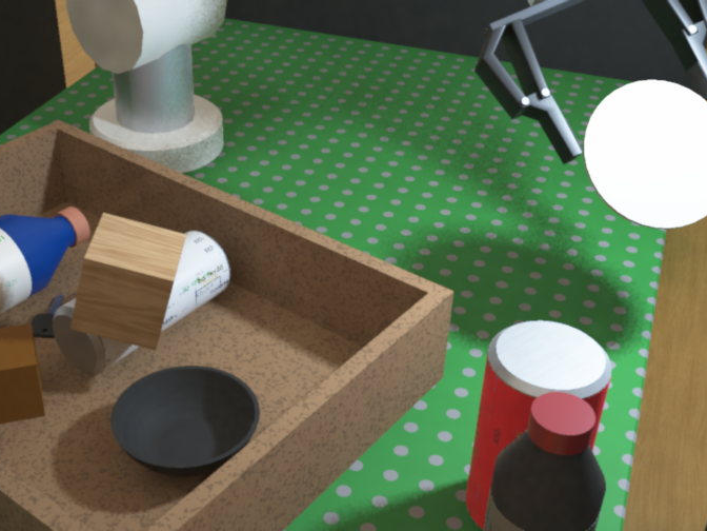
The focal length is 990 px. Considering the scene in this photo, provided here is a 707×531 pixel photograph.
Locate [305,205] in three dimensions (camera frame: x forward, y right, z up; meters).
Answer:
(0.895, -0.043, 0.054)

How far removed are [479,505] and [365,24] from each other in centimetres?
77.6

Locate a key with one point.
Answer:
(45, 320)

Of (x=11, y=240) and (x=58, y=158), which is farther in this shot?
(x=58, y=158)

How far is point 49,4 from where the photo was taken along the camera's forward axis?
136.0cm

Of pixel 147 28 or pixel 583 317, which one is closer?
pixel 583 317

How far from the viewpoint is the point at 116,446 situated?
63.2 cm

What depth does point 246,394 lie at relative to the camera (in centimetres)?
63.8

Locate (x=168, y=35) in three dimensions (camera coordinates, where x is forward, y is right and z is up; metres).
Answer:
(0.865, -0.162, 0.202)

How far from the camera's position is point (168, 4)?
2.795ft

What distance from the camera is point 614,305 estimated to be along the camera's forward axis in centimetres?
78.9

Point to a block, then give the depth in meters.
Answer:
(2, 375), 0.623 meters

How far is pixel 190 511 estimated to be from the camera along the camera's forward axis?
19.57 inches

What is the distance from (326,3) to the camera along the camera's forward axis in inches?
48.15

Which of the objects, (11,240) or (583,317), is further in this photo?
(583,317)

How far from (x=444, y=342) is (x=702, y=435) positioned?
45.38 inches

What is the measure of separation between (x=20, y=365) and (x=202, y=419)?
0.122 metres

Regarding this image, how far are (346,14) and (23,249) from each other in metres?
0.629

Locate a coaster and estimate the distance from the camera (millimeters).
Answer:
[658,154], 660 millimeters

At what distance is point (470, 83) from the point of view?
1.133 metres
